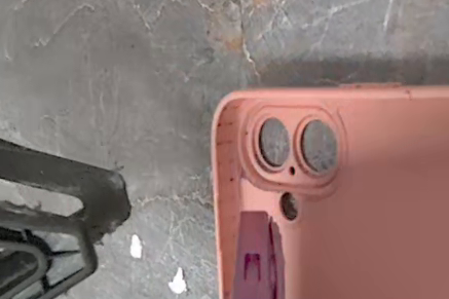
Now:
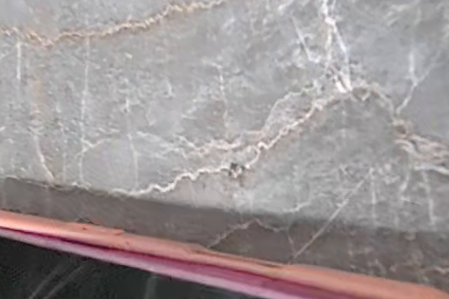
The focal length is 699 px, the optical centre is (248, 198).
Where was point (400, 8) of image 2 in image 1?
out of view
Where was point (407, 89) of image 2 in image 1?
out of view
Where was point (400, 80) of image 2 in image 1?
out of view
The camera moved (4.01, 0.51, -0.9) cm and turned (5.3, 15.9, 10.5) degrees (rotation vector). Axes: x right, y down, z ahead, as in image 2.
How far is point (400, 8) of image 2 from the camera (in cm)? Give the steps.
In image 1: out of view, so can't triangulate
Depth ≈ 12.8 cm
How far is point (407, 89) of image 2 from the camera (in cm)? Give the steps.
In image 1: out of view, so can't triangulate
Depth ≈ 12.9 cm
